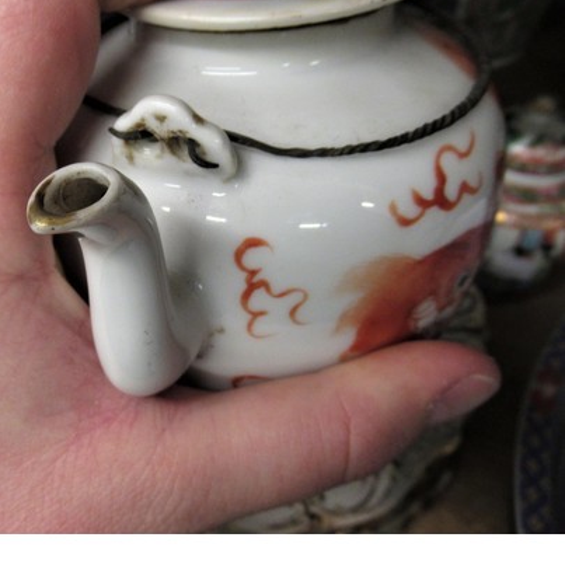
distance from camera to the white porcelain teapot? Report lengths in m. Format: JSON Answer: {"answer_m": 0.235}
